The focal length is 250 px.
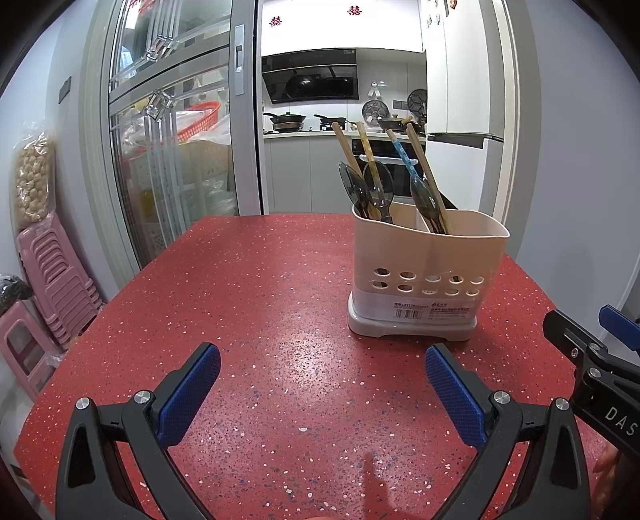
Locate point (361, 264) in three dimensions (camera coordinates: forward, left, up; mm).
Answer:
(231, -37, 9)

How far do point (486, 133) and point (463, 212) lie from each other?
1.651ft

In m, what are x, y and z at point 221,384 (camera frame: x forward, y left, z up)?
(0.212, 0.100, -0.110)

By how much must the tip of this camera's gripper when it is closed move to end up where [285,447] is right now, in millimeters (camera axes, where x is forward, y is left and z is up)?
(31, 30, -105)

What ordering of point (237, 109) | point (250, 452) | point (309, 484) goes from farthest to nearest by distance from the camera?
point (237, 109) > point (250, 452) > point (309, 484)

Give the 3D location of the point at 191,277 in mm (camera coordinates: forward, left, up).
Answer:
(381, 226, -7)

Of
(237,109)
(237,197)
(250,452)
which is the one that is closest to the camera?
(250,452)

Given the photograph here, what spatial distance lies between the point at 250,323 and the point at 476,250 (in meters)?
0.26

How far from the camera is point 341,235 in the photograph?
51.4 cm

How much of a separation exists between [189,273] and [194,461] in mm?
326

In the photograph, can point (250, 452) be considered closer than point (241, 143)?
Yes

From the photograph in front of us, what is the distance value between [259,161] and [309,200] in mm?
1544

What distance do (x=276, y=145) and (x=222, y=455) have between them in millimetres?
2165

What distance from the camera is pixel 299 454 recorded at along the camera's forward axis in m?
0.16

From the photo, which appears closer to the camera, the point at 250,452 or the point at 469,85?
the point at 250,452

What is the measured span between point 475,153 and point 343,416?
78.5cm

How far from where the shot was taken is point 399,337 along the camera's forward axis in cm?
26.5

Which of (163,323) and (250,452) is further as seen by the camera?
(163,323)

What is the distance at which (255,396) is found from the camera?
0.668ft

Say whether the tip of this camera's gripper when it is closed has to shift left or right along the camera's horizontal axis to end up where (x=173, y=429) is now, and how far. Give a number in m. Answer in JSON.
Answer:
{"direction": "left", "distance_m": 0.048}

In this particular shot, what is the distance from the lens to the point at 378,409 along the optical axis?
0.19 metres

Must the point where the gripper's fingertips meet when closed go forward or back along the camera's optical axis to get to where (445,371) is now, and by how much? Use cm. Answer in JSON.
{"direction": "back", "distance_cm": 4.5}

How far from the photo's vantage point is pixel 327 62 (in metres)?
1.61

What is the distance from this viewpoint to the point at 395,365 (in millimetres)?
233

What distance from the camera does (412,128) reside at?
0.799 feet

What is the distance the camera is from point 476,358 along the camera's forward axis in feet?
0.74

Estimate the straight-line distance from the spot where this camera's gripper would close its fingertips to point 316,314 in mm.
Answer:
174
